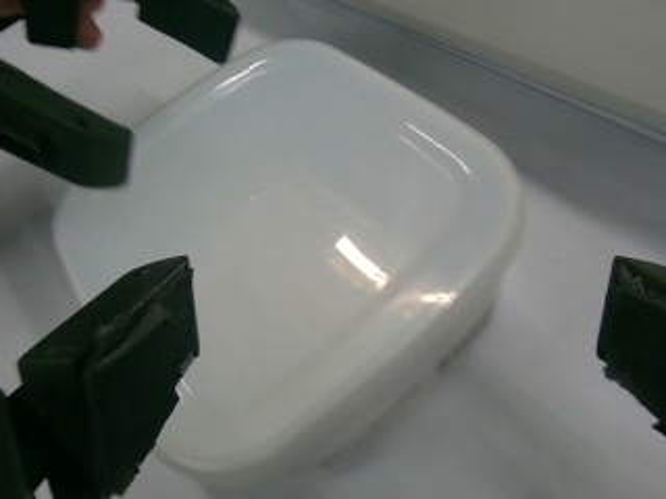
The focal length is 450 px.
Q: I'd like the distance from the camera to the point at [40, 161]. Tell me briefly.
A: That's 0.129 m.
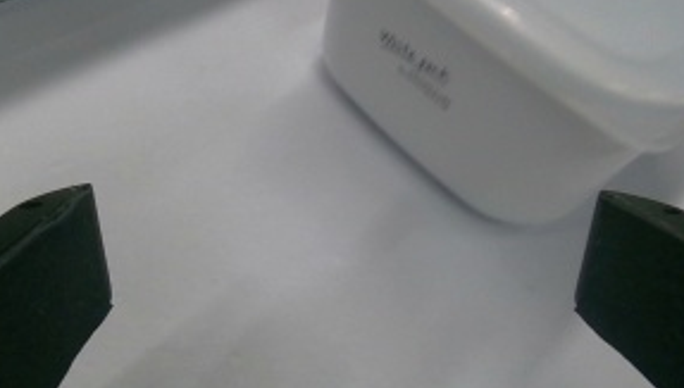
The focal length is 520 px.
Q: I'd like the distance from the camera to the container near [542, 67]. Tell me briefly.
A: That's 0.121 m.
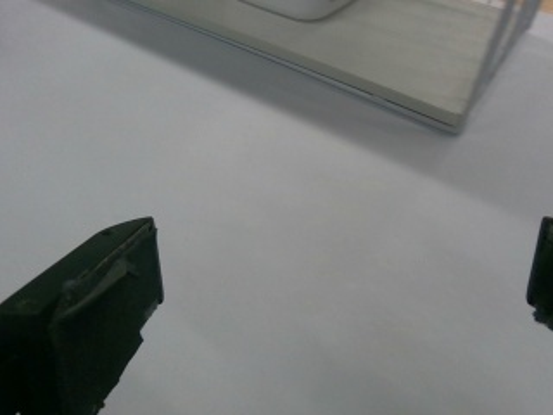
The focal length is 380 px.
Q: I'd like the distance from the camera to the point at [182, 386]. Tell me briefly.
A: That's 0.161 m.
